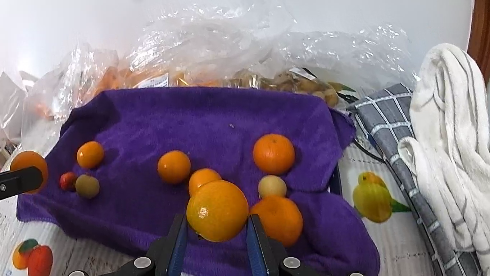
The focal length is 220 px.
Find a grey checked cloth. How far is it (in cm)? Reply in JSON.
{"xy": [381, 114], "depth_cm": 20.9}
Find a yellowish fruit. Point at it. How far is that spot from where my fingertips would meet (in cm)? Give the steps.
Where the fingertips would meet: pixel (218, 225), depth ≈ 12.9 cm
Yellowish fruit: pixel (271, 185), depth ≈ 18.2 cm
Ahead = object depth - fingertip depth = 18.2 - 12.9 = 5.3 cm
Right of the fingertips ≈ 4.5 cm
Down from the fingertips ≈ -1.9 cm
Straight-line distance = sqrt(ahead^2 + right^2 + down^2) = sqrt(5.3^2 + 4.5^2 + (-1.9)^2) = 7.2 cm
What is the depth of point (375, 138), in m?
0.203
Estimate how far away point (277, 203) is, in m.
0.155
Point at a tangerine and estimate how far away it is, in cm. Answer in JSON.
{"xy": [273, 150], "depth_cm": 19.9}
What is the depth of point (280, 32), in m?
0.251
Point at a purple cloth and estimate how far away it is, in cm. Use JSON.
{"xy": [217, 126], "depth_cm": 27.1}
